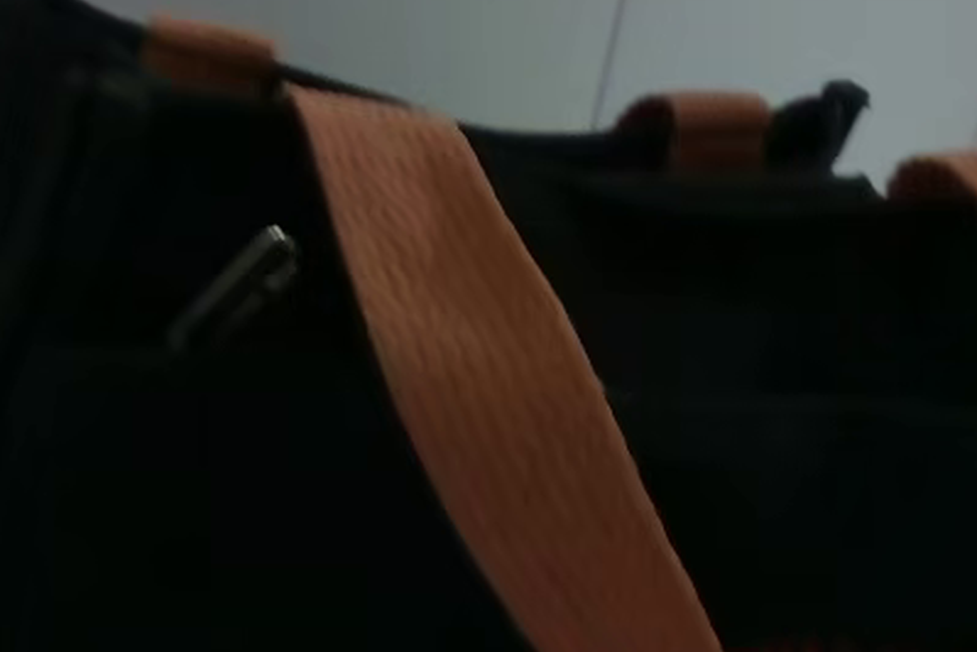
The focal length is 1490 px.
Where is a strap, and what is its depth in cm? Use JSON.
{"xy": [490, 398], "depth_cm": 20.7}
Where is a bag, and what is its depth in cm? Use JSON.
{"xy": [197, 616], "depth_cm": 21.0}
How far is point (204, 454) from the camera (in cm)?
20.7
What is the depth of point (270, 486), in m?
0.210
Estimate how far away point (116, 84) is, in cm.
19.9
